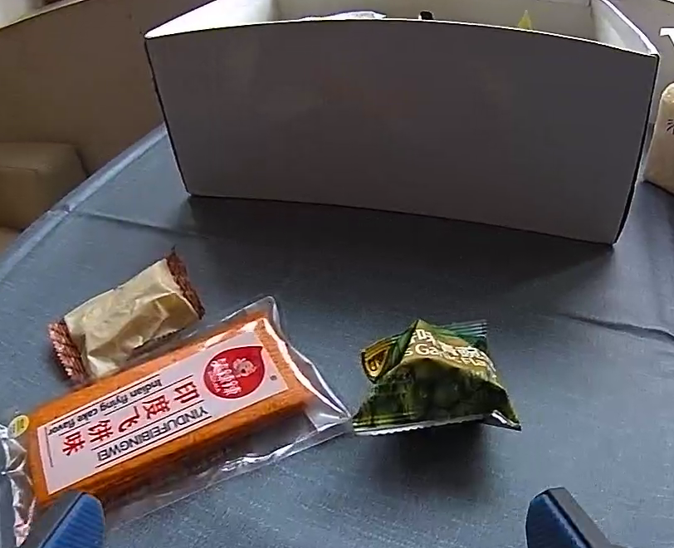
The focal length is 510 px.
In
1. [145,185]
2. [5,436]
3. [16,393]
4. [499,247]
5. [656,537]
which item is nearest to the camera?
[656,537]

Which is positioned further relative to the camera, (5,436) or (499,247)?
(499,247)

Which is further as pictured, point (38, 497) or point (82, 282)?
point (82, 282)

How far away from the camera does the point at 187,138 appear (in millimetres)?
320

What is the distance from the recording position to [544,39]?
8.52 inches

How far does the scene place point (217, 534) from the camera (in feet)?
0.553

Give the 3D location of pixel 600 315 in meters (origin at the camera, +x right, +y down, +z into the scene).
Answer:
(0.134, 0.017, 0.235)

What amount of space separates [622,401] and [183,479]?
19.2cm

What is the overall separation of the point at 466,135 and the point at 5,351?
11.41 inches

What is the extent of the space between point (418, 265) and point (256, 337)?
0.100 meters

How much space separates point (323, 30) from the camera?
248 mm

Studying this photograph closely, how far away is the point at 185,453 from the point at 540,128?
0.761ft

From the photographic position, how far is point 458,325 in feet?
0.745

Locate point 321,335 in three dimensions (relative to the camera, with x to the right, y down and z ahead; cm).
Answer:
(-0.7, 2.9, 24.1)

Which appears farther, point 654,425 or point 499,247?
point 499,247

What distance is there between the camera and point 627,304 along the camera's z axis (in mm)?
239

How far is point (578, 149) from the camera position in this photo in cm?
24.7

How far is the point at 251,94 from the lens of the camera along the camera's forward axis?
0.936ft

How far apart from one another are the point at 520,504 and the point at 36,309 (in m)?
0.288

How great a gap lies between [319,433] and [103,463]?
8.9 cm

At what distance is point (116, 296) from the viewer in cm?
24.9

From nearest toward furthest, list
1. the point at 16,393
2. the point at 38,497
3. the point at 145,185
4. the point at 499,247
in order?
the point at 38,497, the point at 16,393, the point at 499,247, the point at 145,185

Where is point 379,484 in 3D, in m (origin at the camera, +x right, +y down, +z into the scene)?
(0.017, 0.079, 0.180)
